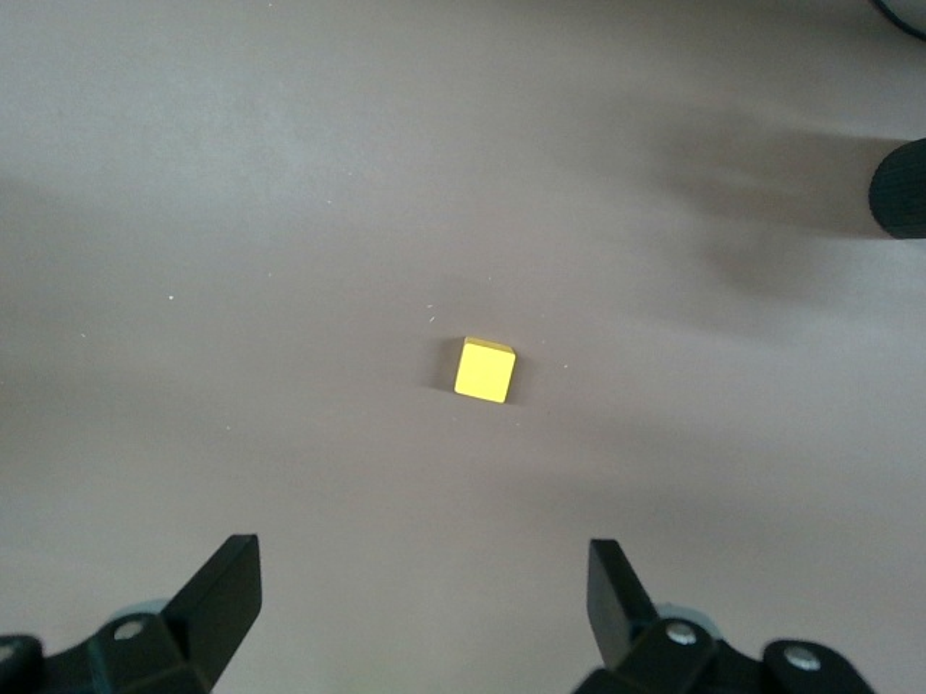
how wide would u say the yellow block at (486, 362) is About 2.0 inches.
